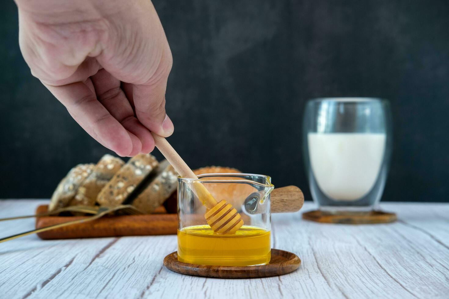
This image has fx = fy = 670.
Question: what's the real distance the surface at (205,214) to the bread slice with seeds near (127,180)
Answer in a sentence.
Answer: The estimated distance from the bread slice with seeds near (127,180) to the surface at (205,214) is 7.9 inches.

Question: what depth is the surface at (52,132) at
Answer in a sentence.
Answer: The surface at (52,132) lies at roughly 37.4 inches from the camera.

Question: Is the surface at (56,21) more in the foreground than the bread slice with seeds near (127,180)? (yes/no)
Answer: yes

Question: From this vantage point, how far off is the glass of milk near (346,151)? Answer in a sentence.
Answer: From the viewpoint of this photo, the glass of milk near (346,151) is 27.2 inches away.

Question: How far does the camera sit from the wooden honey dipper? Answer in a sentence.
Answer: The estimated depth of the wooden honey dipper from the camera is 17.6 inches.

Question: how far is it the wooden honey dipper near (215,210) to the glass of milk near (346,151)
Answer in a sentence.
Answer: A straight line from the wooden honey dipper near (215,210) to the glass of milk near (346,151) would be 11.0 inches long.

